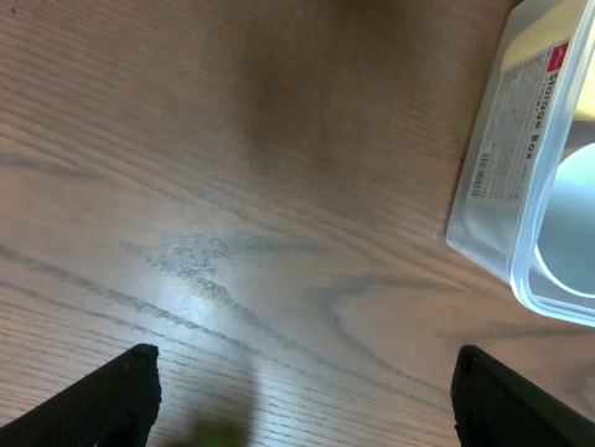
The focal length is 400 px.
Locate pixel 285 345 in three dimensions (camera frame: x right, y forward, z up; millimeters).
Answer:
(-8, 276, -84)

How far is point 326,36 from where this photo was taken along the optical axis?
24.9 cm

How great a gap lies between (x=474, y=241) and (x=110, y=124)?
0.23 metres

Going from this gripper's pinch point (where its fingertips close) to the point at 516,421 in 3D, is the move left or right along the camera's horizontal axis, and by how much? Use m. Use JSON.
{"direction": "right", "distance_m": 0.037}

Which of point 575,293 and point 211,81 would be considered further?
point 211,81

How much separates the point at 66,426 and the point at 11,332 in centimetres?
24.6

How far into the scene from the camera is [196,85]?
24.6cm

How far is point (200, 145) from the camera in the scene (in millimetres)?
251

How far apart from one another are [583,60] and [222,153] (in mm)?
189

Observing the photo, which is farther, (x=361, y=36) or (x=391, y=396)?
(x=391, y=396)

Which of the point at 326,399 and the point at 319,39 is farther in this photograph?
the point at 326,399

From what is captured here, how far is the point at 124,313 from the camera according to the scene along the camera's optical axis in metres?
0.26

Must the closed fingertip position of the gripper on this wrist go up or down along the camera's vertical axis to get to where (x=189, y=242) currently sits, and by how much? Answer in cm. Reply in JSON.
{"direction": "up", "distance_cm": 2.2}

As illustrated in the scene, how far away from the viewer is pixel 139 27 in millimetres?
238

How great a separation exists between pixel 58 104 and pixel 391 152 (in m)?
0.21

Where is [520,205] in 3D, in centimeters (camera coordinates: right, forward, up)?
(10.1, 18.1, 0.8)

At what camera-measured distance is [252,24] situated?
0.799 ft

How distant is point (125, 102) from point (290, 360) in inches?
7.78

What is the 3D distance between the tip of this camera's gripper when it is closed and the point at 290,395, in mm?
205

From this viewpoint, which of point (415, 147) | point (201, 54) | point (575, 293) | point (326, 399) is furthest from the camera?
point (326, 399)

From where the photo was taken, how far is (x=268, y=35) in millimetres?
245

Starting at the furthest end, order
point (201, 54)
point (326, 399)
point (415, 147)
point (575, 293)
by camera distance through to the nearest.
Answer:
1. point (326, 399)
2. point (415, 147)
3. point (201, 54)
4. point (575, 293)

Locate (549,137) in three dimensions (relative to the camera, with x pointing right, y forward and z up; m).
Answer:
(0.108, 0.171, 0.037)

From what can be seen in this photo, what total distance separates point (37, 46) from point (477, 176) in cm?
27.0

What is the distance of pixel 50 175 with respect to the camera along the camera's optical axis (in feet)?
0.80

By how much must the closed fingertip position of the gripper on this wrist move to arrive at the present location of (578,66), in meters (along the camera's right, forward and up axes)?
(0.117, 0.070, 0.099)

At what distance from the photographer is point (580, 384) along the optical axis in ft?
0.99
